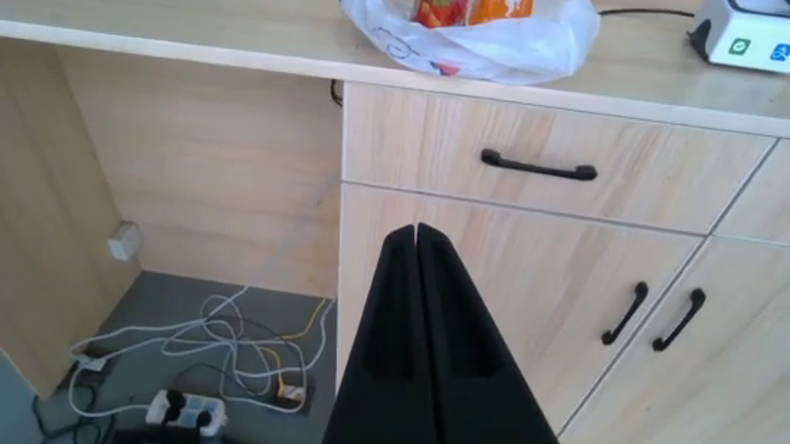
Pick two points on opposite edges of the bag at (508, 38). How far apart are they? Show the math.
Actual span: about 21.1 cm
Endpoints: (369, 38), (593, 38)
Apparent span = 593 - 369 = 224 px
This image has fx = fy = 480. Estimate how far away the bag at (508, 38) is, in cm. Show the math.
Depth = focal length * actual span / apparent span = 480 * 21.1 / 224 = 45.2 cm
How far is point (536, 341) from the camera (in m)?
0.745
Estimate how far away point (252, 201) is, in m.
1.226
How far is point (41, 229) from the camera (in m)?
1.065
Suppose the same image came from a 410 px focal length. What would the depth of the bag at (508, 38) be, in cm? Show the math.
Depth = focal length * actual span / apparent span = 410 * 21.1 / 224 = 38.6 cm
